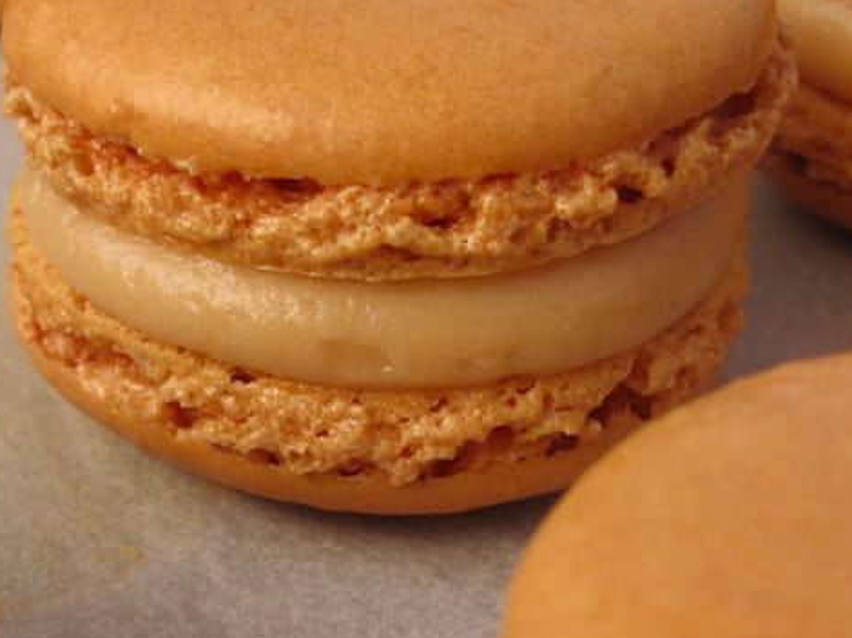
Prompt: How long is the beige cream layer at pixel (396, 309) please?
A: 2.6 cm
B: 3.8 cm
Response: B: 3.8 cm

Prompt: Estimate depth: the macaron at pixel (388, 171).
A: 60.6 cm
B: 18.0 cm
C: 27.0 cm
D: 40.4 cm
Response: B: 18.0 cm

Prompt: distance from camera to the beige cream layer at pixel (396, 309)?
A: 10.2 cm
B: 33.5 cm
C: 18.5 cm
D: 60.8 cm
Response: C: 18.5 cm

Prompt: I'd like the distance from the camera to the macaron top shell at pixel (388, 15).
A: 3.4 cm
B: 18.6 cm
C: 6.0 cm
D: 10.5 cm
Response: B: 18.6 cm

